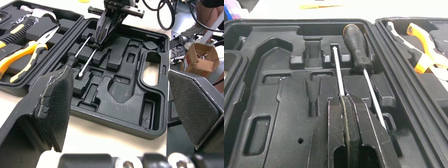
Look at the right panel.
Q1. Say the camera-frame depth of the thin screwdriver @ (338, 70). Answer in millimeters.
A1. 142 millimeters

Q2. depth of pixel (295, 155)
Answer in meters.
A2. 0.088 meters

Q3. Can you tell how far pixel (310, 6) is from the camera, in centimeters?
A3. 29.2 centimeters

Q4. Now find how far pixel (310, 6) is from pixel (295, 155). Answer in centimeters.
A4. 29.5 centimeters

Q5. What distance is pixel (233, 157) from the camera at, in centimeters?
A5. 9.2 centimeters

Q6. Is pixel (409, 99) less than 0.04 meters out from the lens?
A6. no

